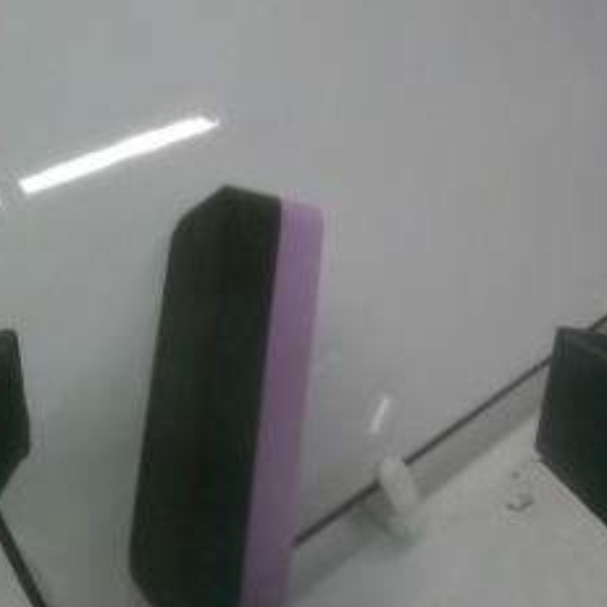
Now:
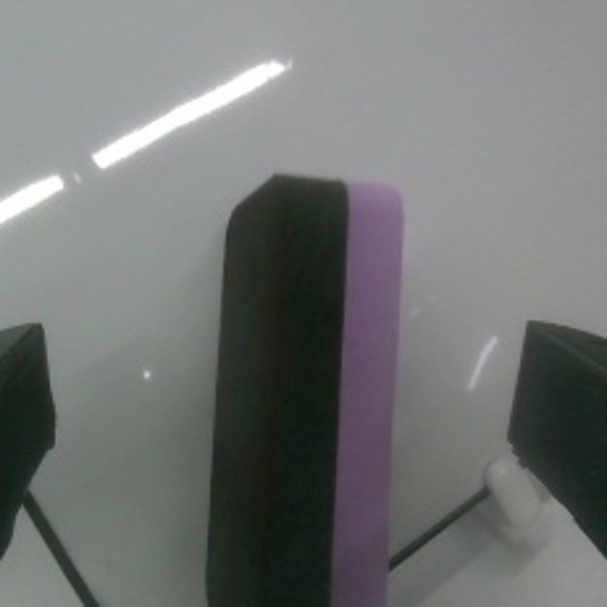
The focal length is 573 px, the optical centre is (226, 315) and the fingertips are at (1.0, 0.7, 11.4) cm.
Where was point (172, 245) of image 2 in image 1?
[118, 253]
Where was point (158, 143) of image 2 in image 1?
[111, 168]
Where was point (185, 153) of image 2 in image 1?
[135, 177]
